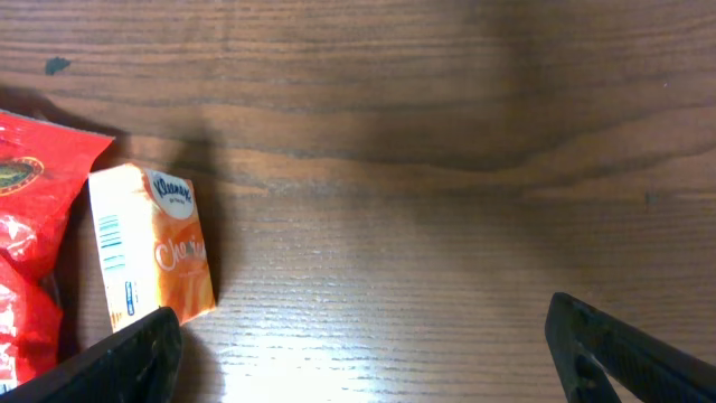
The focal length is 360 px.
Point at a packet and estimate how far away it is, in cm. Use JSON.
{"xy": [148, 228], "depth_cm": 15.4}
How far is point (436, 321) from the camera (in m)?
0.19
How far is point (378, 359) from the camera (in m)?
0.19
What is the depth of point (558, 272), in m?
0.19
